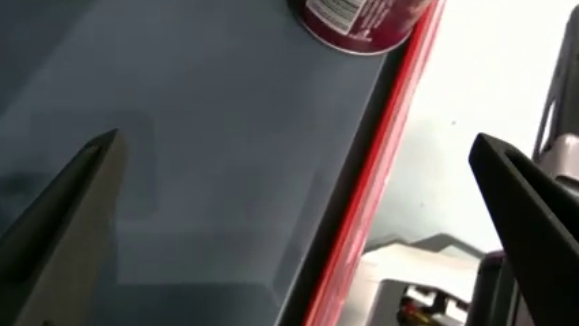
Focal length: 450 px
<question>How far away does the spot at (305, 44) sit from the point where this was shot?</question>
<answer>21.7 cm</answer>
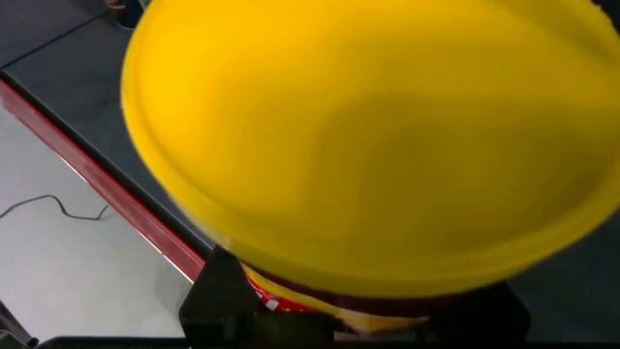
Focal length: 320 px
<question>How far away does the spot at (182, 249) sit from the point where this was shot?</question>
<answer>27.1 cm</answer>
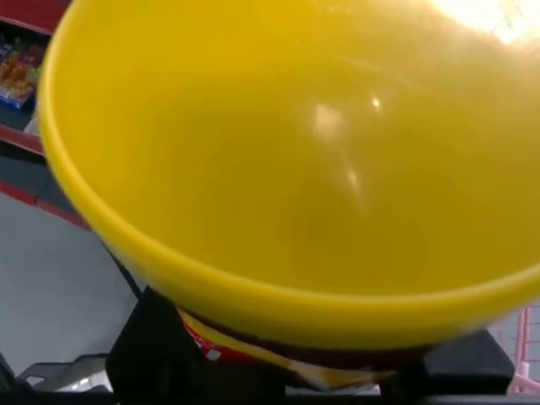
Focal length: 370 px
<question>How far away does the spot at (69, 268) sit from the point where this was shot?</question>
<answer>120.0 cm</answer>
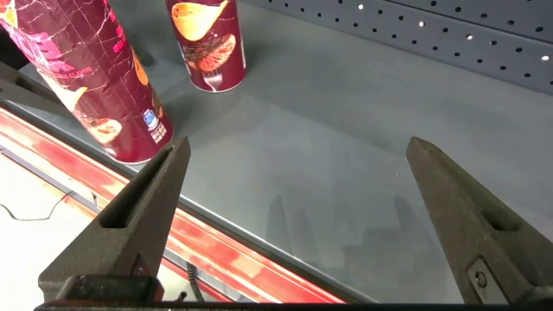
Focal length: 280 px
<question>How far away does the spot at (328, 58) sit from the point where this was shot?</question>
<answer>33.7 cm</answer>
